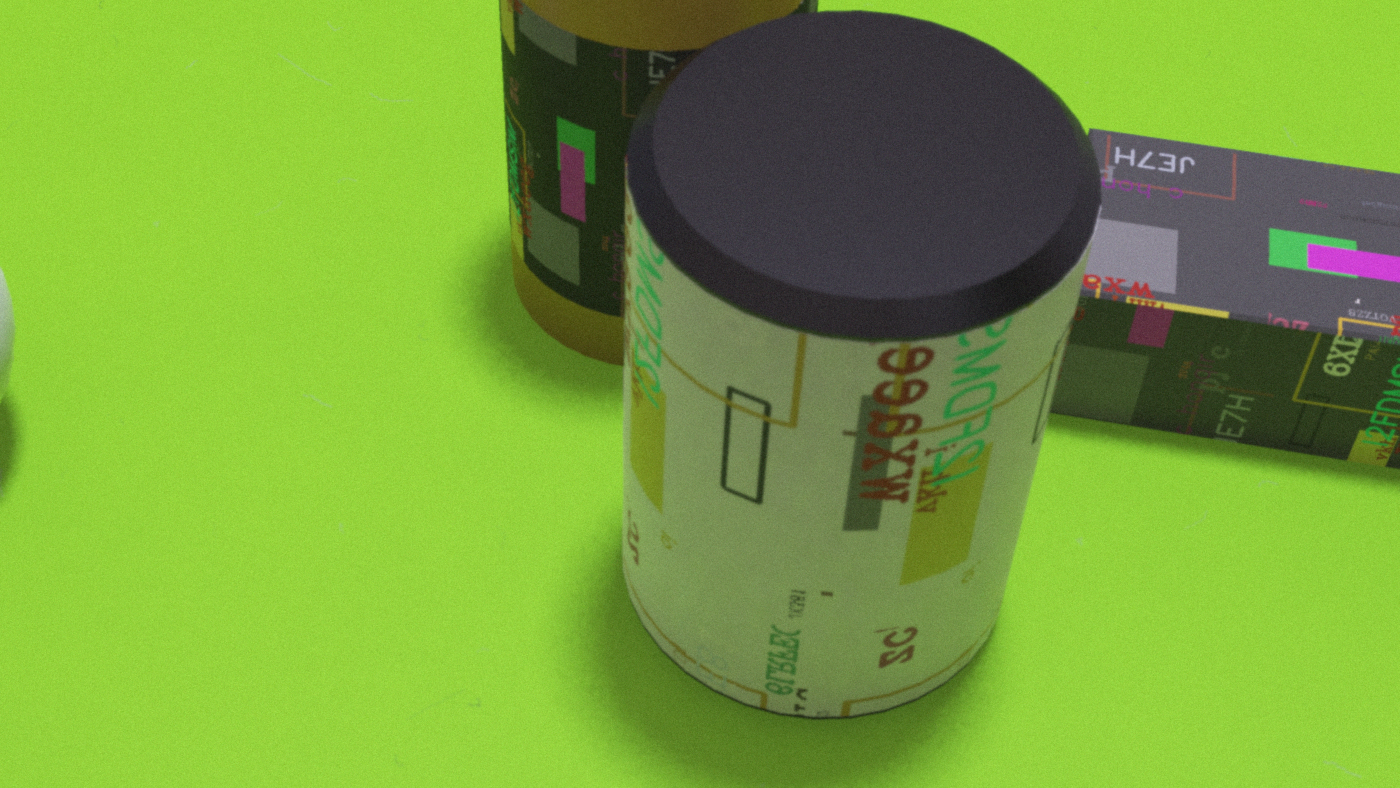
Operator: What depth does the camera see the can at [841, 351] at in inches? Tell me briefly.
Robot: Depth: 11.7 inches.
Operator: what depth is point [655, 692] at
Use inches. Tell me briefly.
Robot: Estimated at 14.9 inches.
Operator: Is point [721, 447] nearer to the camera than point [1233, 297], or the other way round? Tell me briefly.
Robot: It looks like point [721, 447] is nearer.
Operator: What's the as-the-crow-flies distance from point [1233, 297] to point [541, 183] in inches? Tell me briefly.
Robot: Best guess: 5.4 inches.
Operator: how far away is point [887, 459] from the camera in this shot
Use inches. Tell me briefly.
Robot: Around 12.4 inches.
